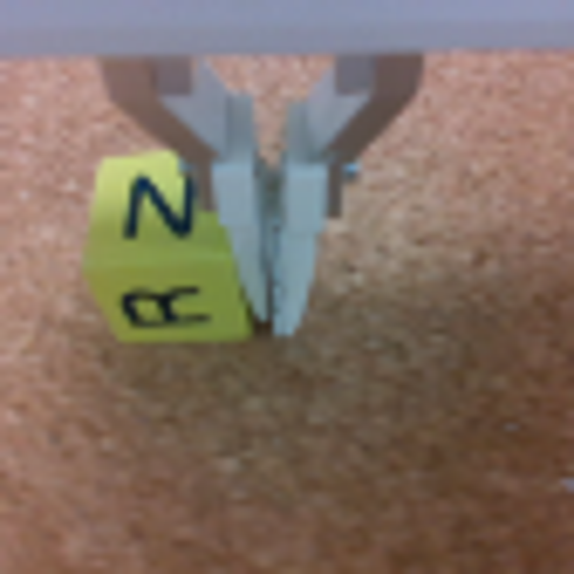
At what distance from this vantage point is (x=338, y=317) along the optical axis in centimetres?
18.5

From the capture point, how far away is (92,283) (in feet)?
0.528

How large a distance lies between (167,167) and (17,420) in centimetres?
7.1

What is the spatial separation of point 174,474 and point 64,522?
0.083 ft

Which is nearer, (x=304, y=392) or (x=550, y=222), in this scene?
(x=304, y=392)

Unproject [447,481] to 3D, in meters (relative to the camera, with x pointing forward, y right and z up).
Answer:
(0.158, 0.034, -0.042)

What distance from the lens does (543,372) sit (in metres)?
0.172

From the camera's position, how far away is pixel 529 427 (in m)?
0.164

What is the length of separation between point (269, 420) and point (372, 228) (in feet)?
0.210

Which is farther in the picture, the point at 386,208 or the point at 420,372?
the point at 386,208

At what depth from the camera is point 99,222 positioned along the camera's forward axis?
16.2cm

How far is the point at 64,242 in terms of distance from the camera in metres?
0.208

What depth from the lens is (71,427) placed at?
17.3 cm

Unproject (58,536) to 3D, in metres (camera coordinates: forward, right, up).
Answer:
(0.158, -0.051, -0.054)

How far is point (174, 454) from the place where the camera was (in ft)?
0.547

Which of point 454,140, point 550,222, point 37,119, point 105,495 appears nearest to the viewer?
point 105,495

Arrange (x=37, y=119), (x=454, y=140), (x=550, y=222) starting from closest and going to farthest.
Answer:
(x=550, y=222) → (x=454, y=140) → (x=37, y=119)

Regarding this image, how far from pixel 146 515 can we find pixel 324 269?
0.077m

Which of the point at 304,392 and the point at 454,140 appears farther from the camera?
the point at 454,140

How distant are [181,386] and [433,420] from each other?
0.201 ft

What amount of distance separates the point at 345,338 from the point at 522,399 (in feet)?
0.146

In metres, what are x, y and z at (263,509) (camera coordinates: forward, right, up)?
(0.158, -0.007, -0.048)

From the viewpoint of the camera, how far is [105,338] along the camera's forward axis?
18.7 cm
